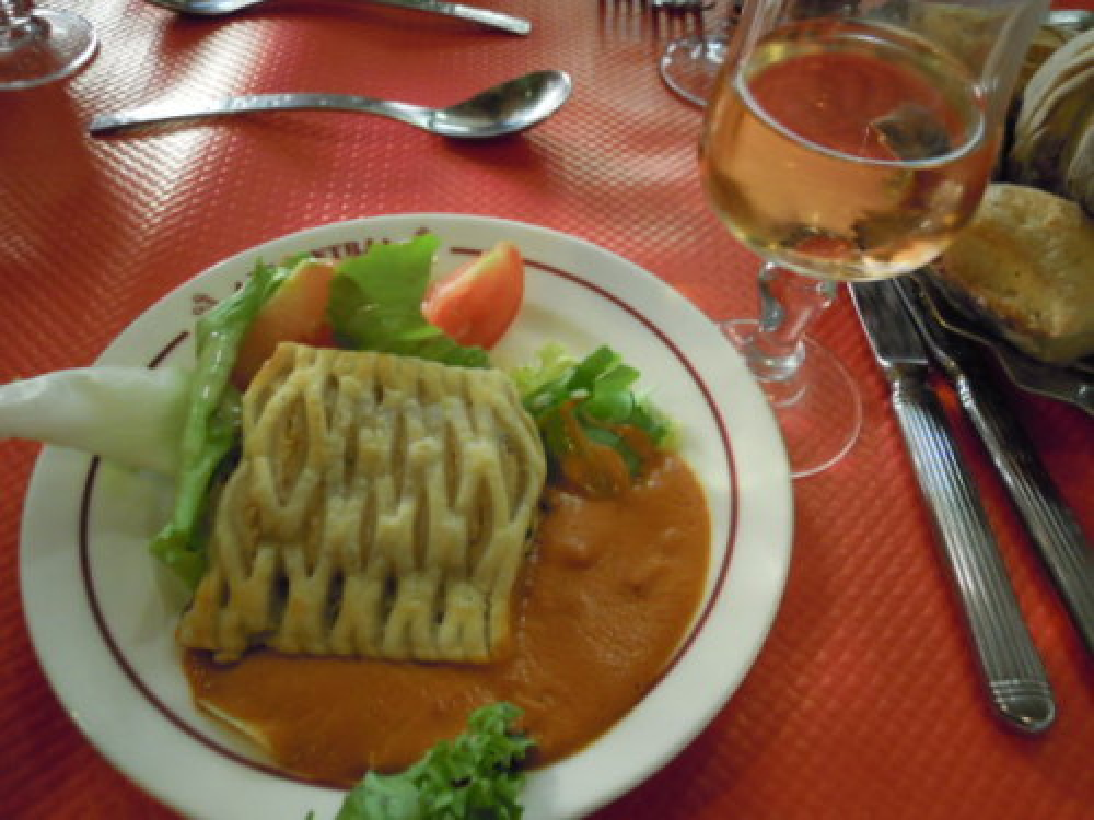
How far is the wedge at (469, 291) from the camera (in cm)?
33.1
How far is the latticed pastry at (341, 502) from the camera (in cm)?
27.8
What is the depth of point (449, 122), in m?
0.416
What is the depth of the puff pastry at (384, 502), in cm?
27.8
